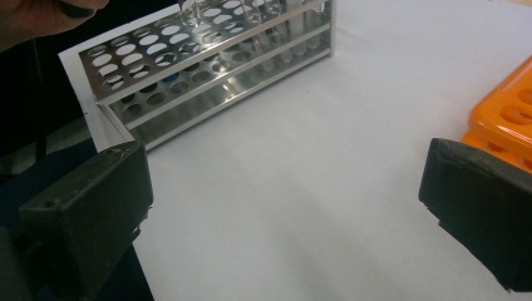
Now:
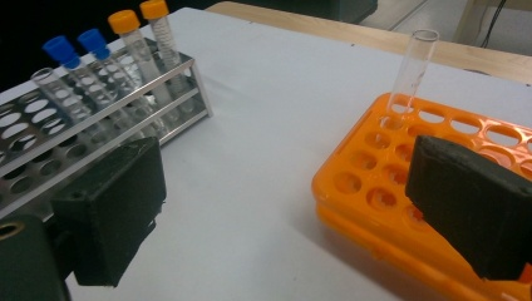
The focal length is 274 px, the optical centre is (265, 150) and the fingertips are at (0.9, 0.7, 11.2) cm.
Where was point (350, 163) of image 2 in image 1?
[519, 99]
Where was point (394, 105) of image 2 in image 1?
out of view
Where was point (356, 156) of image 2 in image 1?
[525, 93]
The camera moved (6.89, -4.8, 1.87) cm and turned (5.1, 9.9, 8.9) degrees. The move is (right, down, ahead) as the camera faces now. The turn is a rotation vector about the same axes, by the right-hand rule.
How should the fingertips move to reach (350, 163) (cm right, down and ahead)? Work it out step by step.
Same point in image 1: (519, 99)
Lens distortion: small
Corrected for the turn = (519, 99) rotated by (-5.1, -9.9, -8.9) degrees = (432, 99)
Shift in x = 432 - 350 = 82 px
Pixels from centre = 432 - 265 = 167 px
Depth = (focal length * move right - pixels from centre * move ahead) / shift = (274 * 6.89 - 167 * 1.87) / 82 = (1887.86 - 312.29) / 82 = 1575.57 / 82 = 19.2 cm
Right of the camera = (x - centre x) * depth / focal length = (350 - 265) * 19.2 / 274 = 6.0 cm
Down from the camera = (y - centre y) * depth / focal length = (163 - 150) * 19.2 / 274 = 0.9 cm
Offset = (right, down, depth) - fingertips = (6.0, 0.9, 19.2) - (0.9, 0.7, 11.2) = (5.1, 0.2, 8.0) cm
If I closed now, would that point be between the fingertips? no
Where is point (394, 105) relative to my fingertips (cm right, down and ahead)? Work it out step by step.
Same point in image 1: out of view, so can't triangulate
Estimated depth: about 20.3 cm
Right of the camera = (x - centre x) * depth / focal length = (394 - 265) * 20.3 / 274 = 9.6 cm
Down from the camera = (y - centre y) * depth / focal length = (105 - 150) * 20.3 / 274 = -3.3 cm
Offset = (right, down, depth) - fingertips = (9.6, -3.3, 20.3) - (0.9, 0.7, 11.2) = (8.7, -4.0, 9.1) cm
If I closed now, would that point be between the fingertips? no
